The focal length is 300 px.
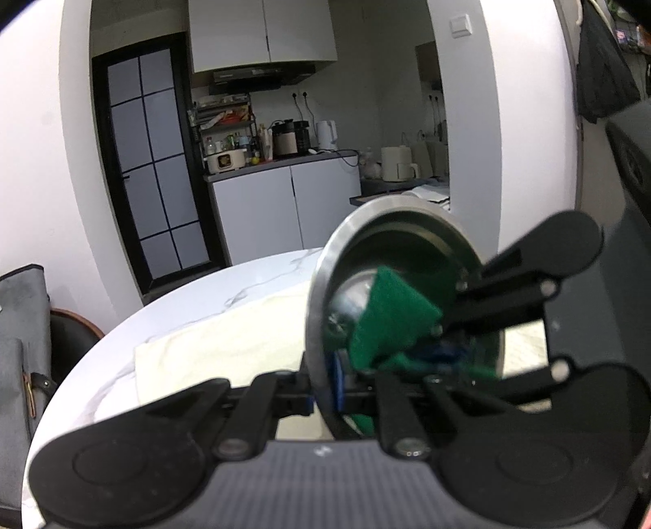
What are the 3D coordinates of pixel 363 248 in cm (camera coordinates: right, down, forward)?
(2.4, -2.4, 17.3)

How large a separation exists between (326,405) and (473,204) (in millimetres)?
1120

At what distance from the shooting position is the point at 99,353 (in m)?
0.283

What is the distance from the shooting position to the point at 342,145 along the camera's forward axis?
2238 millimetres

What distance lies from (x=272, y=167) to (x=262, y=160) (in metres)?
0.250

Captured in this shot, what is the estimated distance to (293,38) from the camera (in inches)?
57.08

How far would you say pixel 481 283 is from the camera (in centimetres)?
14.9

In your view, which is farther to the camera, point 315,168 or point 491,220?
point 315,168

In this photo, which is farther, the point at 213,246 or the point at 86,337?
the point at 213,246

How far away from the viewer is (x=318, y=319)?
0.123m

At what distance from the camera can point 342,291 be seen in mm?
178

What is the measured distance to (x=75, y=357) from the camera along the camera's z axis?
14.93 inches

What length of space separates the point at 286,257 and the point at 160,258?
196.2 cm

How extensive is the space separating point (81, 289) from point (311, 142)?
1.982 metres

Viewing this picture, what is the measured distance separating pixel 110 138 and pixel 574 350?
2.361 metres

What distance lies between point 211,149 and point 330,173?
820 mm

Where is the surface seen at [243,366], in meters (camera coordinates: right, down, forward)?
(-0.068, 0.067, 0.248)

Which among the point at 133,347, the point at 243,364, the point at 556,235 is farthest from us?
the point at 133,347

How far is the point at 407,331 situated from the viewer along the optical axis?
0.166 metres

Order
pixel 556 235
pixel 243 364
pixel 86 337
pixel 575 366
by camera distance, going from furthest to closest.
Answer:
pixel 86 337, pixel 243 364, pixel 556 235, pixel 575 366

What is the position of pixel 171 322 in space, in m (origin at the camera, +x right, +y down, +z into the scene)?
(-0.181, 0.039, 0.329)

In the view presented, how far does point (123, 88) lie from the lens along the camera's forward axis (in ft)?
4.616

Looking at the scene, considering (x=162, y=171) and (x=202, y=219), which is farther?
(x=202, y=219)
